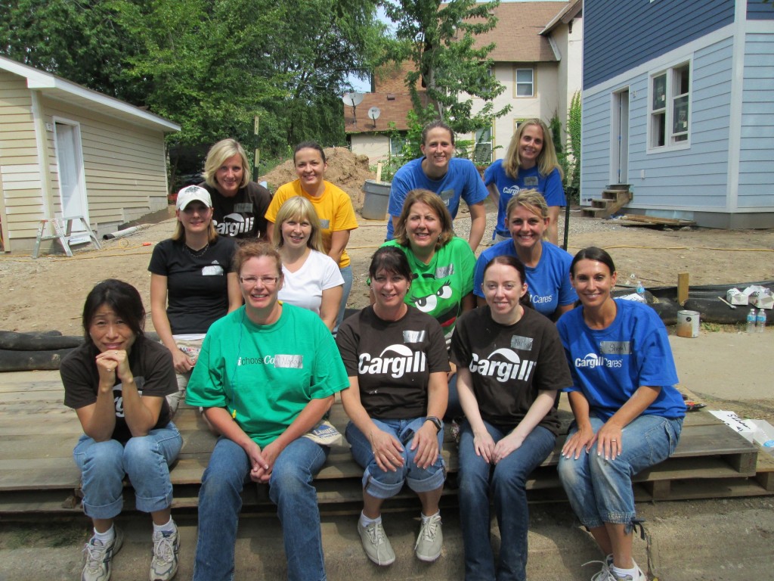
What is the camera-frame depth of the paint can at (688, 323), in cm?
528.9
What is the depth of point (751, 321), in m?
5.363
